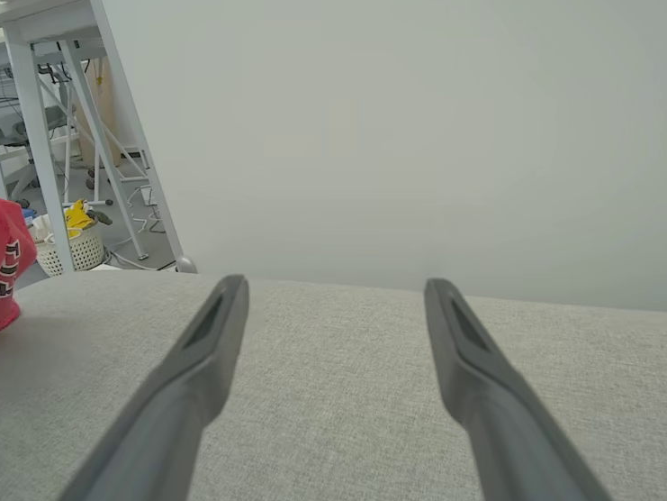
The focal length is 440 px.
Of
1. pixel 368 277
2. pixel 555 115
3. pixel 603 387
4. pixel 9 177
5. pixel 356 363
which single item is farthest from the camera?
pixel 9 177

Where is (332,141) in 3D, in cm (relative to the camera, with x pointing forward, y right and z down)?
(60.6, -0.1, -14.9)

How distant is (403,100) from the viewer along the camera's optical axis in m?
0.539

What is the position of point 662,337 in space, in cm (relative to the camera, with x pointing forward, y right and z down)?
(31.3, 23.0, 6.1)

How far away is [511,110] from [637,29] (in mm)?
130

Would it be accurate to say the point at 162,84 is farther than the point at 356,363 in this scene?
Yes

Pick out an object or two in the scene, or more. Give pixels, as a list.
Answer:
- basket (78,245)

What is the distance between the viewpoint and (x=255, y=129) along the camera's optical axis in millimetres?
652

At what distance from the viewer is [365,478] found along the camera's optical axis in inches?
9.04

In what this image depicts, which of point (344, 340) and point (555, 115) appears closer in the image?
point (344, 340)

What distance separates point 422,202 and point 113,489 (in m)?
0.560

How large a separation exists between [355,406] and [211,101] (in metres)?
0.541

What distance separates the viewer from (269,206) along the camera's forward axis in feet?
2.327

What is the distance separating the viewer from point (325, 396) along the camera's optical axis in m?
0.287

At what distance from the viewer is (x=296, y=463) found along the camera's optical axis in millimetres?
243

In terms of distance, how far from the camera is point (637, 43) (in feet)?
1.375

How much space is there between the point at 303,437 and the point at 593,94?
1.432 feet

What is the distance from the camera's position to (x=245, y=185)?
2.335 ft
